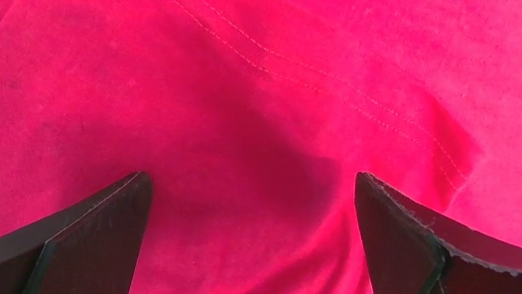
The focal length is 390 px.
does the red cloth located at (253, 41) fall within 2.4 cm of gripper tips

no

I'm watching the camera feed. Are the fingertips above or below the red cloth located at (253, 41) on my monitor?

below

